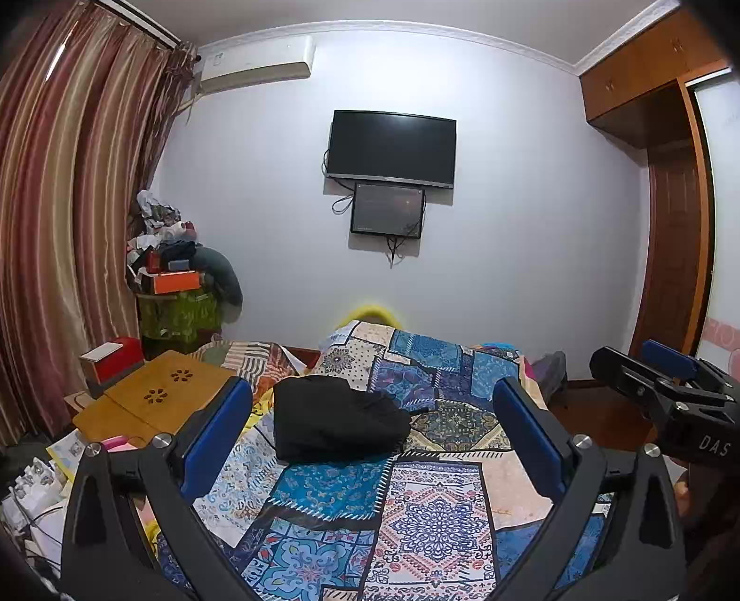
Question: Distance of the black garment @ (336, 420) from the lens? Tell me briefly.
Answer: Approximately 0.55 meters.

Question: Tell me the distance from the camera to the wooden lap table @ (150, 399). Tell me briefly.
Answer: Depth: 0.61 meters.

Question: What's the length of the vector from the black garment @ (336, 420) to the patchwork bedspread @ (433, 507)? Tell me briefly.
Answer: Around 0.27 meters.

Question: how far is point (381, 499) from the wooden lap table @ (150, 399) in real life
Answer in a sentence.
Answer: The distance is about 0.68 meters.

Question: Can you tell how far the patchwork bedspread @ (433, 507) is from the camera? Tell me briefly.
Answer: Depth: 0.36 meters.

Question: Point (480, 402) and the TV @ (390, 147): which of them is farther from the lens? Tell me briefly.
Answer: The TV @ (390, 147).

